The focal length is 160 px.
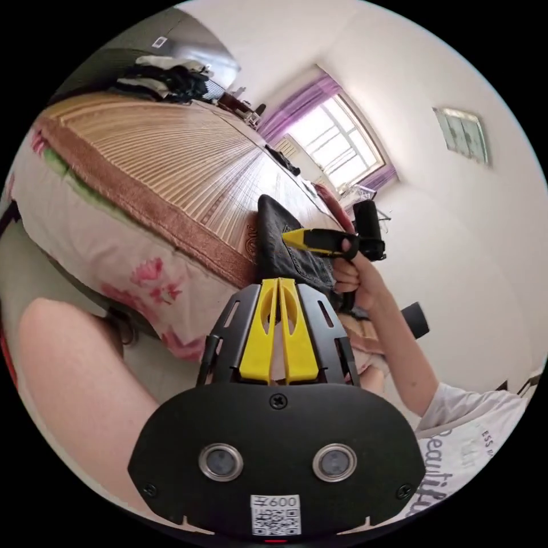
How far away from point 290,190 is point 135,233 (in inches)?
46.16

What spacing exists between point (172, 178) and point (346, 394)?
0.481 meters

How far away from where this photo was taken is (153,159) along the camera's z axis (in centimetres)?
27.4

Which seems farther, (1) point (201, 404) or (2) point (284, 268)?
(2) point (284, 268)

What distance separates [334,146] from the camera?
445.0 centimetres

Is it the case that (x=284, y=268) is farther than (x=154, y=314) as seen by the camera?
Yes

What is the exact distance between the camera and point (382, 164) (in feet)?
14.946

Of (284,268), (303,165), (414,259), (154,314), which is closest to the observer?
(154,314)

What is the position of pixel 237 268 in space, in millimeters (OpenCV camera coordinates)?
(-84, -24, 346)

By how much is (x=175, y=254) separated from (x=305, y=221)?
0.867 meters

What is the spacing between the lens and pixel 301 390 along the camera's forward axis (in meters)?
0.051

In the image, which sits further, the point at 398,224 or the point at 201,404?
the point at 398,224

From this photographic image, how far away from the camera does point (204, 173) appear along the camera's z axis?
42.3 centimetres

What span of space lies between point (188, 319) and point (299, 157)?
20.834ft

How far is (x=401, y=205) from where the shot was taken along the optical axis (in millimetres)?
4220

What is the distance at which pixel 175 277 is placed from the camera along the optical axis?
9.96 inches

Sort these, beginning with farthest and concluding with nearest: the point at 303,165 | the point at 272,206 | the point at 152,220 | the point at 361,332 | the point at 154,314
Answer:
the point at 303,165
the point at 361,332
the point at 272,206
the point at 154,314
the point at 152,220

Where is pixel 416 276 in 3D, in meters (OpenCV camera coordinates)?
(3.577, -0.063, 3.186)

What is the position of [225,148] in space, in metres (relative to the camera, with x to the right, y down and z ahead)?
(-0.267, -0.691, 0.662)

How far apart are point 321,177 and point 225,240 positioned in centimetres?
645.6

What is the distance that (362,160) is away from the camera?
473.8 centimetres

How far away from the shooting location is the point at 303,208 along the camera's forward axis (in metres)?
1.140

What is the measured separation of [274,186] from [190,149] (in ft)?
1.799
